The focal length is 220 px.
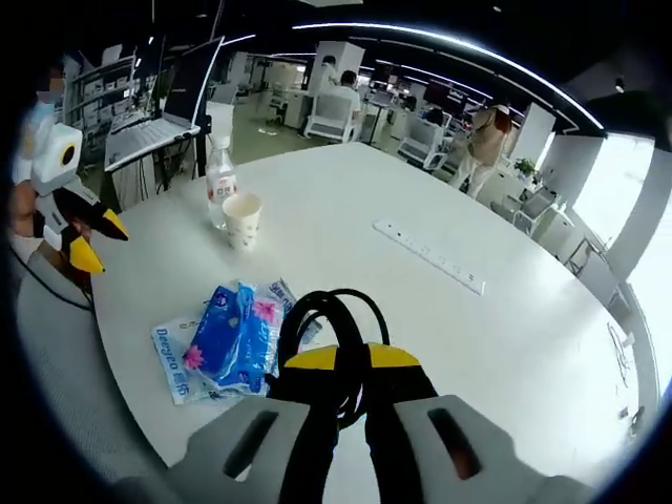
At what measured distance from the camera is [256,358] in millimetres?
213

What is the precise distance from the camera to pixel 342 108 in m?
2.070

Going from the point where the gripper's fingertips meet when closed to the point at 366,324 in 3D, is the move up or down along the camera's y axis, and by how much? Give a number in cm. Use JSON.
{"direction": "down", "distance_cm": 6.0}

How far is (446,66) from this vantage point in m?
2.568

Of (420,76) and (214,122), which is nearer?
(214,122)

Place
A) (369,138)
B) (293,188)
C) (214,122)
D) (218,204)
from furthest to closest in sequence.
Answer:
(369,138) → (214,122) → (293,188) → (218,204)

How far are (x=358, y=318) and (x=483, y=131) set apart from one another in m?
2.414

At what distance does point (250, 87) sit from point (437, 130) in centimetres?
418.4

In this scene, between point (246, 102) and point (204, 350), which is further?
point (246, 102)

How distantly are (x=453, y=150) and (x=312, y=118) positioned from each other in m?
1.753

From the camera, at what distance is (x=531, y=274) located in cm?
53.2

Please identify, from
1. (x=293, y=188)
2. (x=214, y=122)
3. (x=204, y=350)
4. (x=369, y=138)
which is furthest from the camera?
(x=369, y=138)

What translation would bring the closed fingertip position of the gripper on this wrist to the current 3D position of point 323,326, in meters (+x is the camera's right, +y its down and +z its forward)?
(-0.042, 0.056, 0.163)

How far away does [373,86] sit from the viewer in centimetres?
299.3

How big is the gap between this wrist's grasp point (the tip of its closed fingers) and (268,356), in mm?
155

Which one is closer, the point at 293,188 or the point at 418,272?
the point at 418,272

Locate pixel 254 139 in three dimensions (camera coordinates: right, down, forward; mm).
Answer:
(-1455, -1687, 3025)

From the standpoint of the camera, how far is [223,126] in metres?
1.582

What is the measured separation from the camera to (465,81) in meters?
2.557

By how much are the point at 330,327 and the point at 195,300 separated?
20.1 cm

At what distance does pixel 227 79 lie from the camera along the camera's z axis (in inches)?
128.52

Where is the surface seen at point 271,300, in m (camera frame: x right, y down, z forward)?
(-0.100, 0.074, 0.278)

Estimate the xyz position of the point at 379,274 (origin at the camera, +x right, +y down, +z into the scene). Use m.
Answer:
(0.059, 0.052, 0.391)

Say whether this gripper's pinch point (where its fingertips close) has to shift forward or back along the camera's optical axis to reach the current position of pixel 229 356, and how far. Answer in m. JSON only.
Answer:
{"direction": "forward", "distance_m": 0.062}

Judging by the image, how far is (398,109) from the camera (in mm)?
3066

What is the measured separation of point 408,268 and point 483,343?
21.0 centimetres

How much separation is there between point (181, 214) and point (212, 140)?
0.666ft
